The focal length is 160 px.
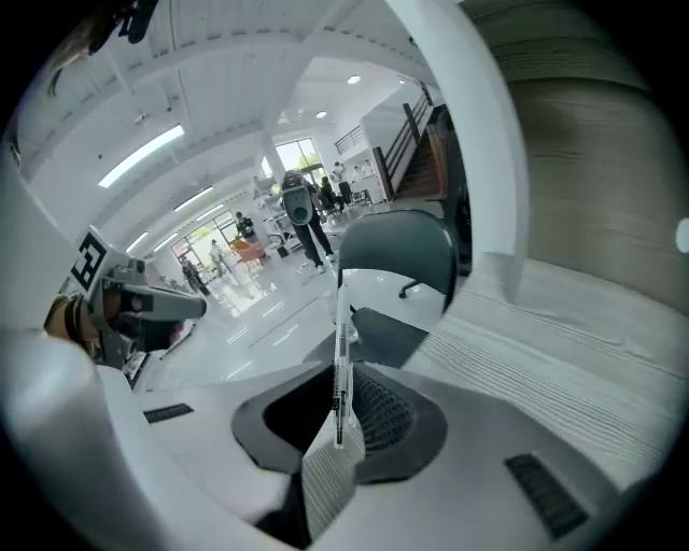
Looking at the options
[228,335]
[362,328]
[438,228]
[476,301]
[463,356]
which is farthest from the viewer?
[228,335]

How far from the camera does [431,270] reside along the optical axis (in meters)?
0.377

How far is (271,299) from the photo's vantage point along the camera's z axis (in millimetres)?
2216

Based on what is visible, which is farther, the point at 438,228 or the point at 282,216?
the point at 282,216

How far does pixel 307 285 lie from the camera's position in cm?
217.2

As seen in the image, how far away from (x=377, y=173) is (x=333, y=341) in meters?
4.046

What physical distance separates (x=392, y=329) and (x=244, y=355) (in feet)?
5.457

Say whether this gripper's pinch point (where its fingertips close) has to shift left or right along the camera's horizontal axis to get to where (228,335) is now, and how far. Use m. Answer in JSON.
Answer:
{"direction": "left", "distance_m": 1.576}

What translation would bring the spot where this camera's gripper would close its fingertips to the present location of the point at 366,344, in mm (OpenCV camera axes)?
(84, 187, 463)

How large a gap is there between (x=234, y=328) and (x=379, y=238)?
2.344 metres

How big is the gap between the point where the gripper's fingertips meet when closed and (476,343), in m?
0.156

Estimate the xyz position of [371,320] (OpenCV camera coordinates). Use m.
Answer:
(0.110, 0.170, 0.661)

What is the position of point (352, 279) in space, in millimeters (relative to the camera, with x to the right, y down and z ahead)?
(78, -2, 1810)

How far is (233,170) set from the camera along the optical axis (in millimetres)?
2915

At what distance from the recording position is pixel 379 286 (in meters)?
1.522

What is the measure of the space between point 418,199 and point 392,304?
9.346 ft

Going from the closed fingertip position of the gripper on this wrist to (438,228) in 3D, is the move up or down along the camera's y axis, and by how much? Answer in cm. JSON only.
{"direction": "up", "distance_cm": 17.5}

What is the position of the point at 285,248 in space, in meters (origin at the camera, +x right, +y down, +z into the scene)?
(-1.351, -0.712, 3.516)

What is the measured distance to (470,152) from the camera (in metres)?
0.200

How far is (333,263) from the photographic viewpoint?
2.444 metres

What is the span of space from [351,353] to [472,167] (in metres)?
0.620

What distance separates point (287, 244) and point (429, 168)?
3.693 meters

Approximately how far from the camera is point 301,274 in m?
2.503

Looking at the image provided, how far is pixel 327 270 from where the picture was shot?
2301 millimetres

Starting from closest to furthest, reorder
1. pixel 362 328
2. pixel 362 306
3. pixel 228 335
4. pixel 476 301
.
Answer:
pixel 476 301 → pixel 362 328 → pixel 362 306 → pixel 228 335

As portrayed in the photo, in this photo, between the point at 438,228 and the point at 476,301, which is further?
the point at 438,228

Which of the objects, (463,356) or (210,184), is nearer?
(463,356)
